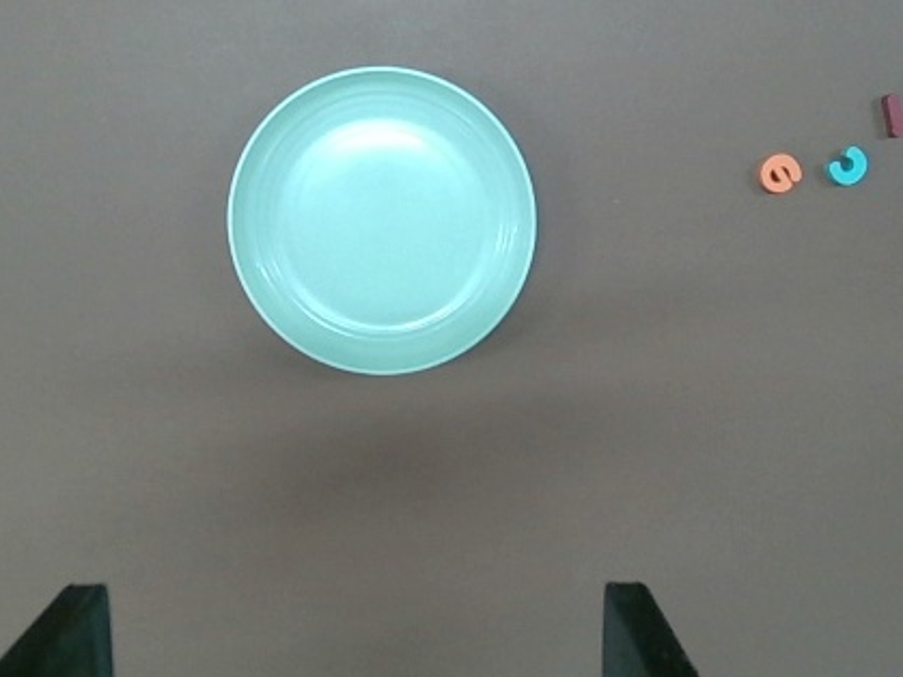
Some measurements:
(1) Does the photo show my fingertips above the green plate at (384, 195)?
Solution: no
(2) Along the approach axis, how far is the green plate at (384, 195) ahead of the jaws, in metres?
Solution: 0.394 metres
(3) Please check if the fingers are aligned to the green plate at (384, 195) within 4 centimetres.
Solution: no
